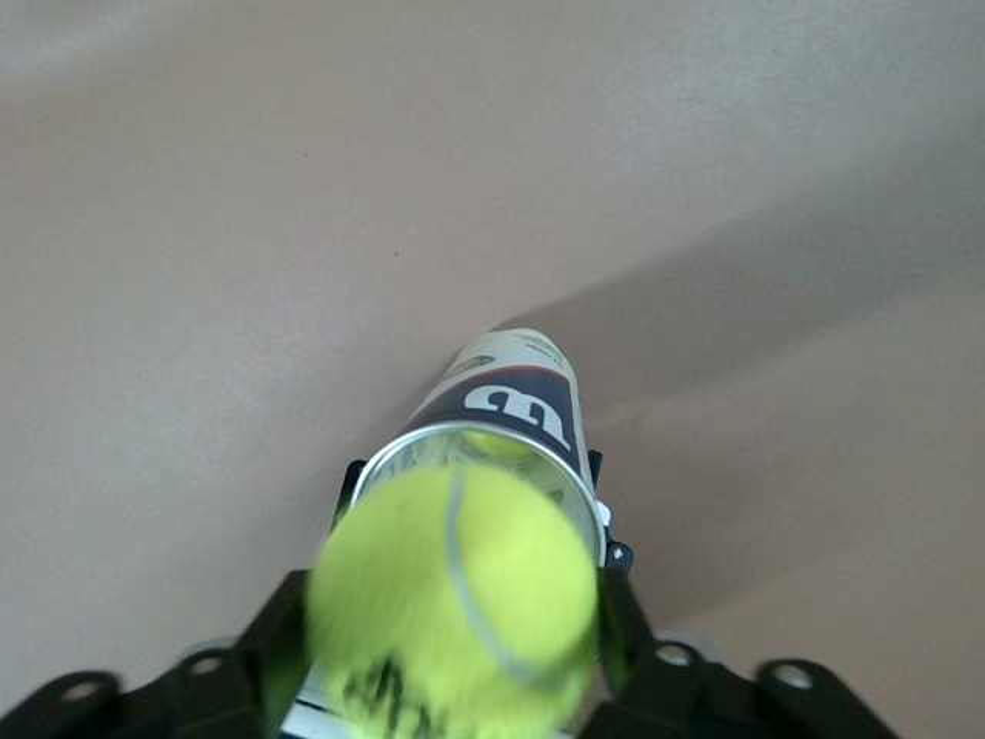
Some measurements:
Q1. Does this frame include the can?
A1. yep

